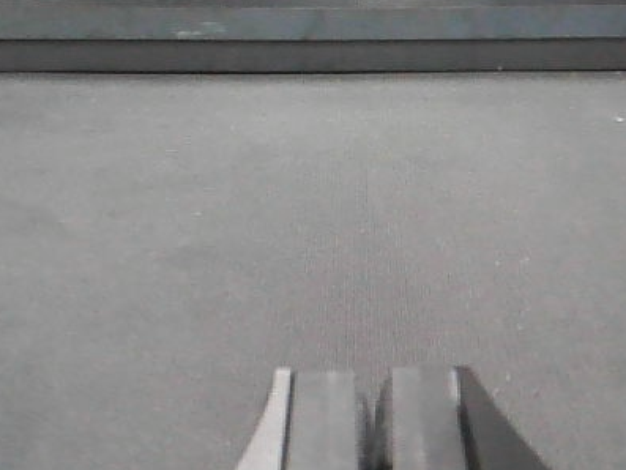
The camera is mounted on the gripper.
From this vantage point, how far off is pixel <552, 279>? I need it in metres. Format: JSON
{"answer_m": 0.52}
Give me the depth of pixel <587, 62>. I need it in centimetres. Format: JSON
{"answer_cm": 98}
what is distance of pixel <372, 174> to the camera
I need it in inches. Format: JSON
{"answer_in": 27}
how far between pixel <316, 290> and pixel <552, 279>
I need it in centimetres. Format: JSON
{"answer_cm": 16}
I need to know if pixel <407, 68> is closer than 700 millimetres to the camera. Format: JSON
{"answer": false}
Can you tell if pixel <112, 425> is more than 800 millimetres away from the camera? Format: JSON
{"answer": false}
